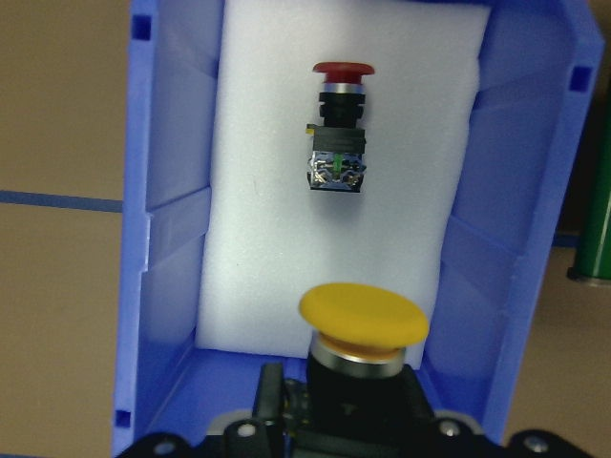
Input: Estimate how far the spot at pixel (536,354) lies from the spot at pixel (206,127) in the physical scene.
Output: About 12.4 inches.
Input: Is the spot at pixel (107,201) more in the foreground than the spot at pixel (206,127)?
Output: Nope.
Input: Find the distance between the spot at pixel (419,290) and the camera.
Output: About 12.7 inches.
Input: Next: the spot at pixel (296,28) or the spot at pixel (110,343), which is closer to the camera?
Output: The spot at pixel (296,28).
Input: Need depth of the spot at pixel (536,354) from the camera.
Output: About 14.4 inches.
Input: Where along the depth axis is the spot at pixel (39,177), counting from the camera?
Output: About 13.5 inches.
